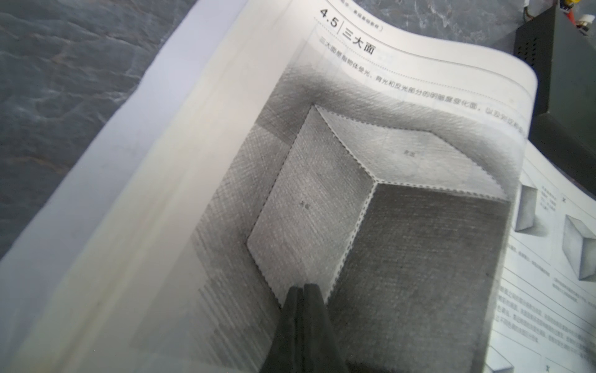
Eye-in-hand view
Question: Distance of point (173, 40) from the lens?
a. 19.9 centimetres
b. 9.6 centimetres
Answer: b

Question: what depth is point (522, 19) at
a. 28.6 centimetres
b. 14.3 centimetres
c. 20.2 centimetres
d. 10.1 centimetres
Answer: c

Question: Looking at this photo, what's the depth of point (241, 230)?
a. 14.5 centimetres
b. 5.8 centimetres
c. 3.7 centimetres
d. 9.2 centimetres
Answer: d

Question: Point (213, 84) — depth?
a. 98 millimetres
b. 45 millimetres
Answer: a

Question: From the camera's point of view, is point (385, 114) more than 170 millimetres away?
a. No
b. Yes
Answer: a

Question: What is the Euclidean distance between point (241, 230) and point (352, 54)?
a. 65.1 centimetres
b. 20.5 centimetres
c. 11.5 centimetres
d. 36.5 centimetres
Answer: c

